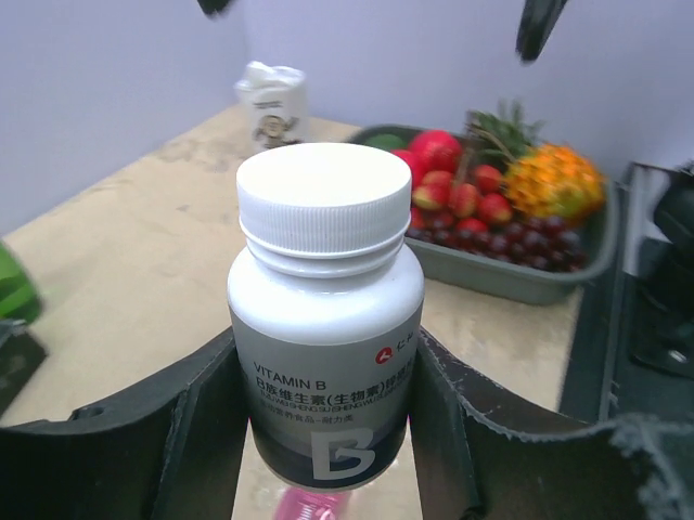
The spot at pixel (58, 450): less than 30 millimetres from camera? Answer in JSON. Answer: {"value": false}
Estimate depth: the spot at pixel (638, 321). (Unit: millimeters) Answer in JSON. Answer: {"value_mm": 425}
Depth reading at the spot at pixel (485, 444)? (Unit: millimeters) Answer in JSON. Answer: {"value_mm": 61}
